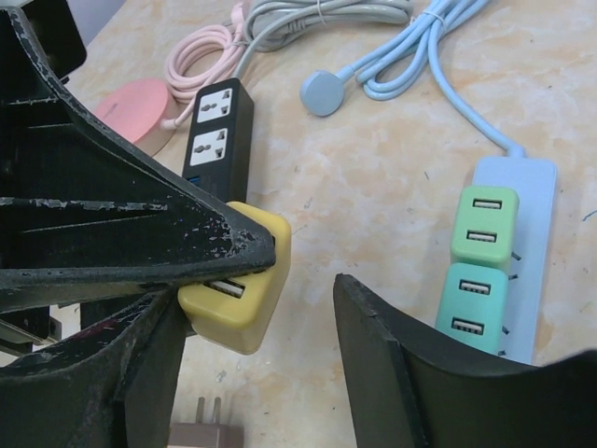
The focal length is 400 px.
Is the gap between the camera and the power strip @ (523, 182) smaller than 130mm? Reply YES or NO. NO
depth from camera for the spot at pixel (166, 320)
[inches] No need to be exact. Somewhere near 4in.
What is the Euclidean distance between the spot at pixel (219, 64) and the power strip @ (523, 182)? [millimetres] They're about 321mm apart.
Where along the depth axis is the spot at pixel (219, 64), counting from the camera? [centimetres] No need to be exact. Looks like 43cm.
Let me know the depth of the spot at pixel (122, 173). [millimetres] Roughly 122mm.
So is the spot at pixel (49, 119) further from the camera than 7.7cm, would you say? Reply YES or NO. YES
